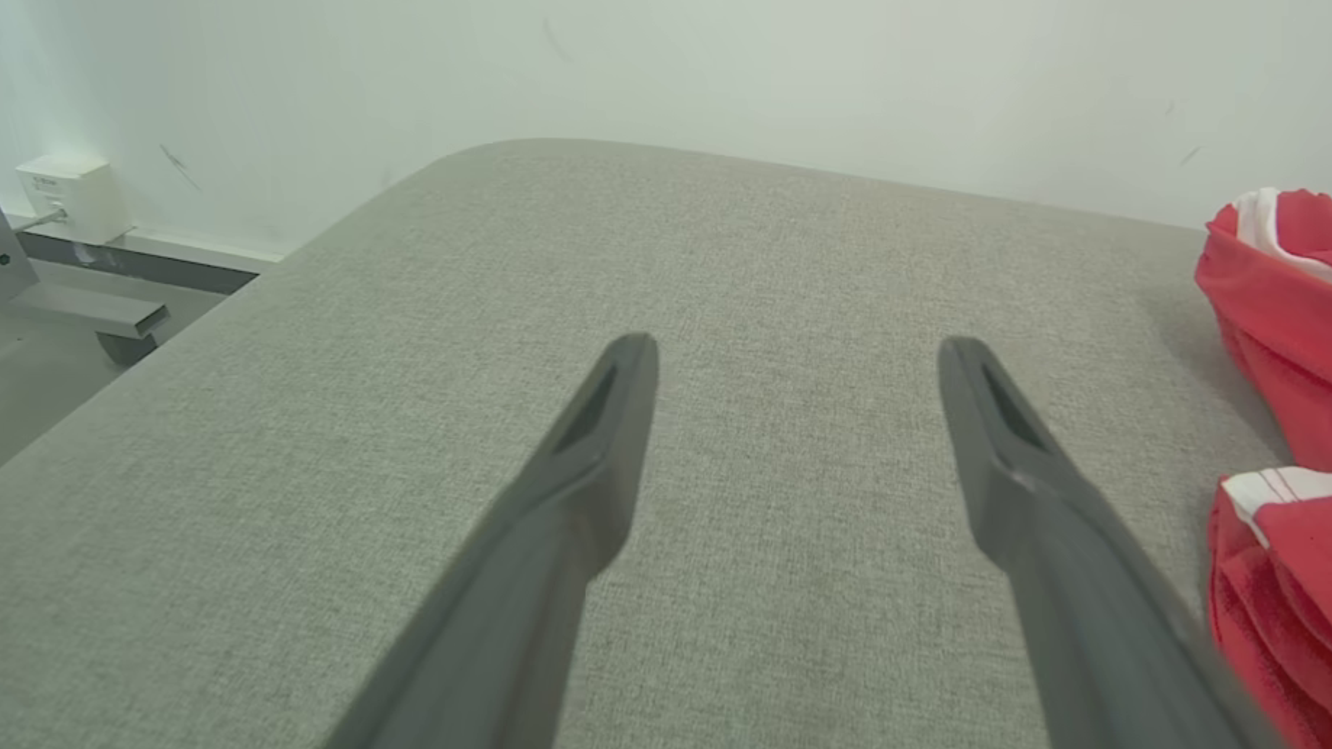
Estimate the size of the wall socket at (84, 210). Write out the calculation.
Physical size ≈ 11.4 cm
Edge pixels: (56, 154), (101, 244)
Size in the image = √((101 − 56)² + (244 − 154)²) = 101 px
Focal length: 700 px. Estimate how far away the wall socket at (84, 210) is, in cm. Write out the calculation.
Distance = focal length × physical size ÷ size in the image = 700 × 11.4 ÷ 101 = 79.0 cm
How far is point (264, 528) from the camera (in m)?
0.218
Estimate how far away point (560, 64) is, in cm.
65.0
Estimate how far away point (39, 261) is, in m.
0.827
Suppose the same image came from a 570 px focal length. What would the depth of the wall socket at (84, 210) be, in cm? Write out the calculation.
Distance = focal length × physical size ÷ size in the image = 570 × 11.4 ÷ 101 = 64.3 cm
